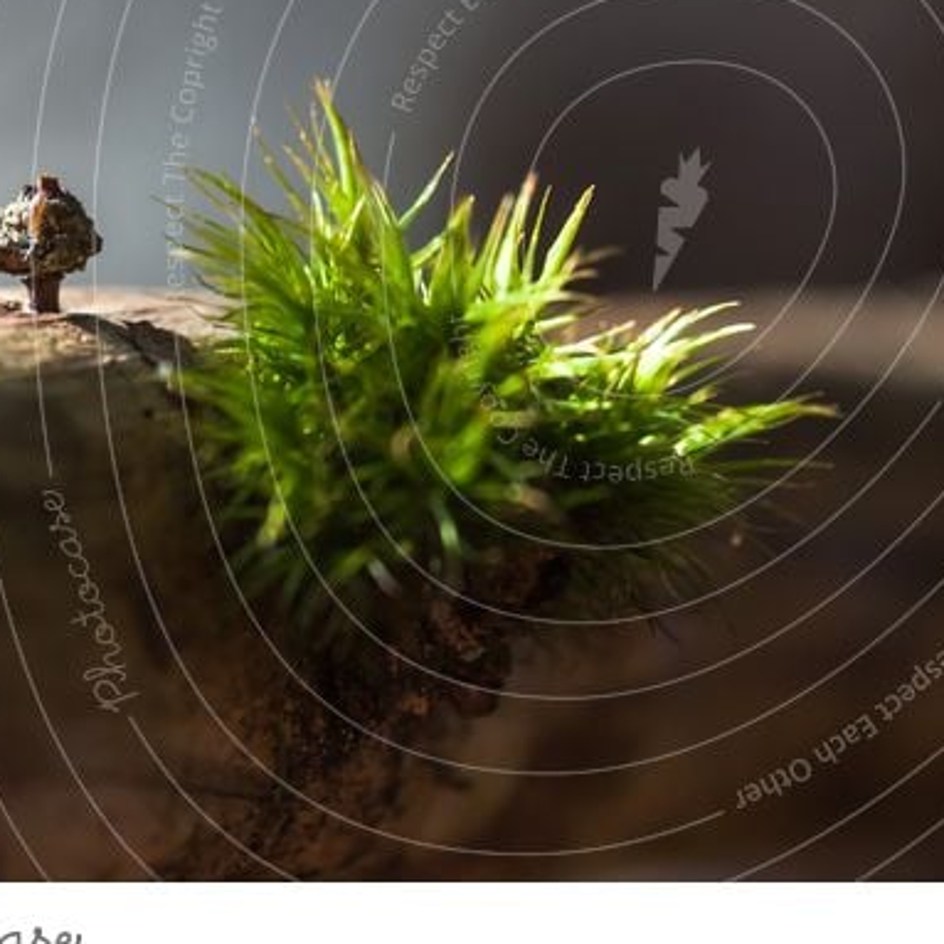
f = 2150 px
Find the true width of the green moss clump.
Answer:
About 4.5 cm.
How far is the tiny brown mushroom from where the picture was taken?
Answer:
About 16.5 cm.
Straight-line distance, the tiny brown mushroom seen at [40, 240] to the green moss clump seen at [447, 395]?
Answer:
About 3.6 cm.
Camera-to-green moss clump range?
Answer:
About 15.5 cm.
